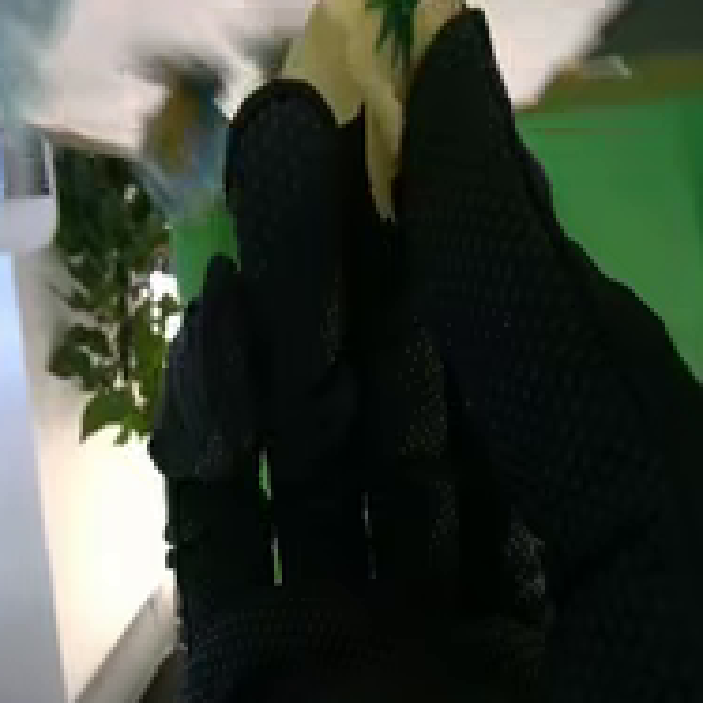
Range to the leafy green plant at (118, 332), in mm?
Roughly 2771 millimetres.
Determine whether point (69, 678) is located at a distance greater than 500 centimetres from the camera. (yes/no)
No.
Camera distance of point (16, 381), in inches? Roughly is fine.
Roughly 98 inches.
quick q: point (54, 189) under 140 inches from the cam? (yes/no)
Yes.
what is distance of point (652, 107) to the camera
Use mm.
Roughly 360 millimetres.
